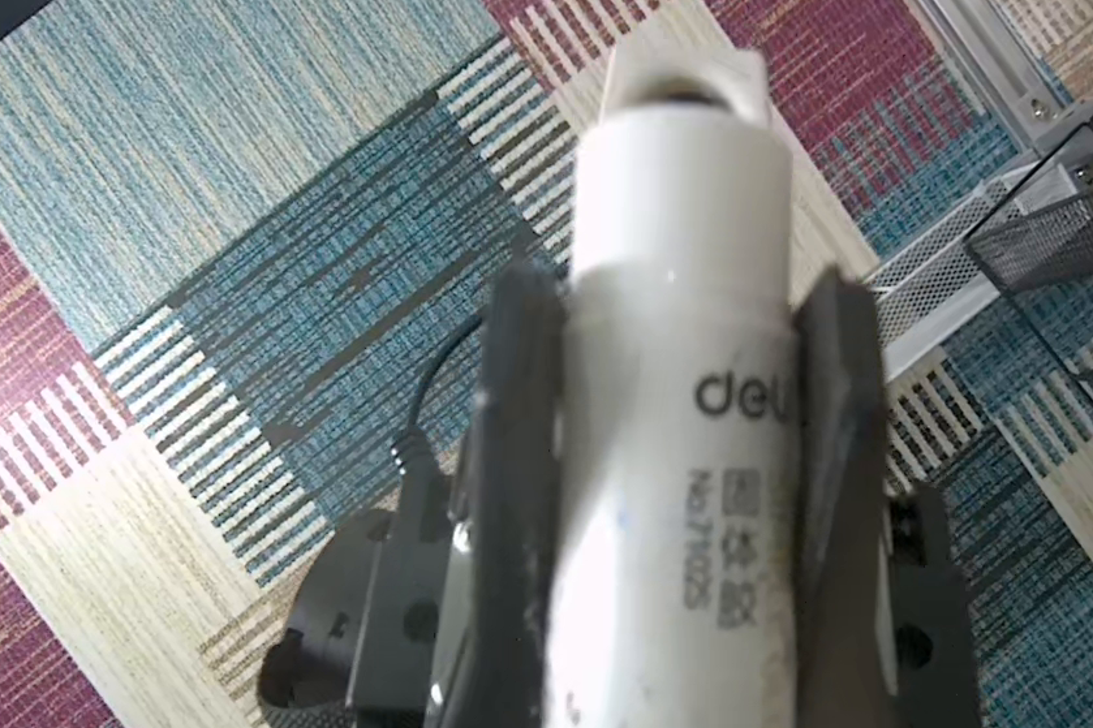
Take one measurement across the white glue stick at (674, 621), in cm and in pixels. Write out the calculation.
Physical size ~ 2.2 cm
Edges: (550, 619), (792, 624)
Apparent size = sqrt((792 - 550)**2 + (624 - 619)**2) = 242 px
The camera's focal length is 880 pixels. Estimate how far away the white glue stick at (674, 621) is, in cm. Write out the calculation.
Distance from the camera = focal length * physical size / apparent size = 880 * 2.2 / 242 = 8.0 cm
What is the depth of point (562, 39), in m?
0.692
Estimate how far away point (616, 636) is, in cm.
7.9
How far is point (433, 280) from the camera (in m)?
0.686
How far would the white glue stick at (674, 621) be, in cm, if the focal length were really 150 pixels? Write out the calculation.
Distance from the camera = focal length * physical size / apparent size = 150 * 2.2 / 242 = 1.4 cm
